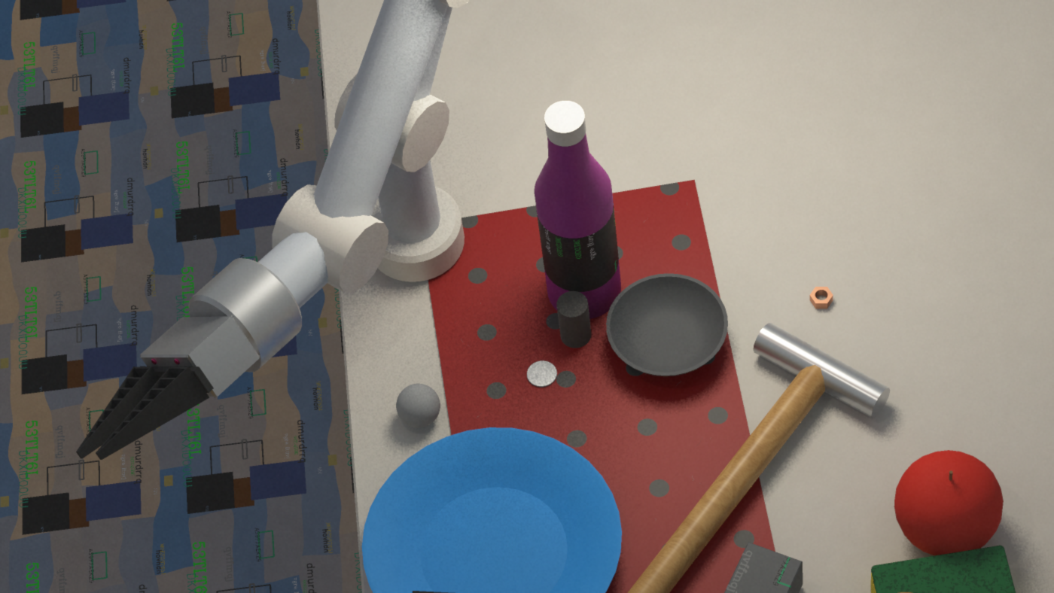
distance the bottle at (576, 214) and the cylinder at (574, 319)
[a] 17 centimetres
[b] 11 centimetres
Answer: [b] 11 centimetres
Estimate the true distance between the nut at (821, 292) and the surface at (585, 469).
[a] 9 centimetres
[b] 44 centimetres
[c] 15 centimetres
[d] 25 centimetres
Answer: [d] 25 centimetres
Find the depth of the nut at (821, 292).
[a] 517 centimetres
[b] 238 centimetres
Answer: [b] 238 centimetres
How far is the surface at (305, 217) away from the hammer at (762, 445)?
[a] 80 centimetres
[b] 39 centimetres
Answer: [b] 39 centimetres
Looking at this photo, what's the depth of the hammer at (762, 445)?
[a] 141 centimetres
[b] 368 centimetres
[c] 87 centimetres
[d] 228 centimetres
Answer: [d] 228 centimetres
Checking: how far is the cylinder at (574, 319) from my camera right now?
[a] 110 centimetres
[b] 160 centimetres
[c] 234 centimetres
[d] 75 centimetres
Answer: [c] 234 centimetres
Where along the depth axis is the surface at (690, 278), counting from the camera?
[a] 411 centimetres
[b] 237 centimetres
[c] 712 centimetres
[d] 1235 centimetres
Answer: [b] 237 centimetres
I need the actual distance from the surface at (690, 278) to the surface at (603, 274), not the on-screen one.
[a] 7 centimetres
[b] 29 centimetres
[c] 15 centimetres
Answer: [a] 7 centimetres
